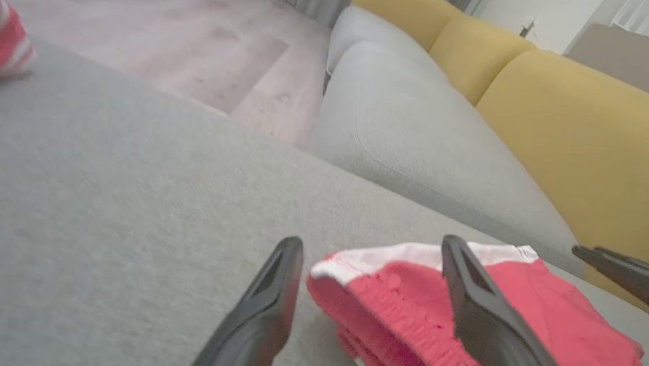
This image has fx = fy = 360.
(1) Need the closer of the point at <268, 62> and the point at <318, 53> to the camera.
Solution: point at <268, 62>
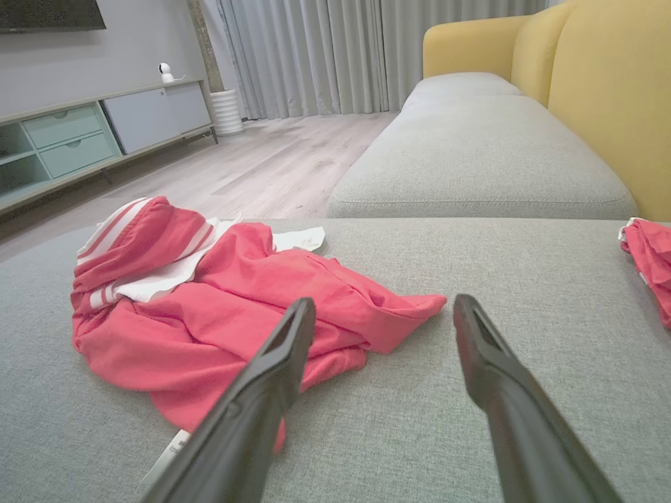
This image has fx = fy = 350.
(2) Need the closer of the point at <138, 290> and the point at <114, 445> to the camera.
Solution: point at <114, 445>
